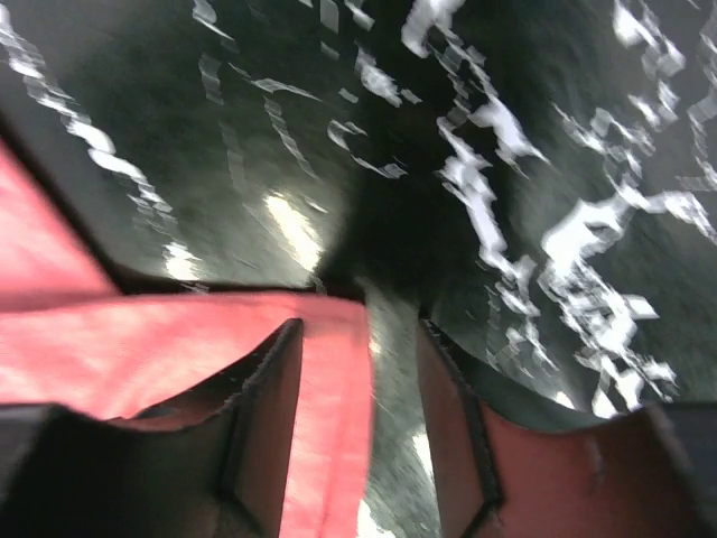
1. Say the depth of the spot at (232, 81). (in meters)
0.128 meters.
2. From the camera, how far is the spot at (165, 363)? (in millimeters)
162 millimeters.
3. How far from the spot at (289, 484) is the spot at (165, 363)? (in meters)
0.074 meters.
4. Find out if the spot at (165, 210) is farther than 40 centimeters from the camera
Nope.
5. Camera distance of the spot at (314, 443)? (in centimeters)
17.4 centimeters.
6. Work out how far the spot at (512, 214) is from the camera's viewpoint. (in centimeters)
13.1 centimeters.
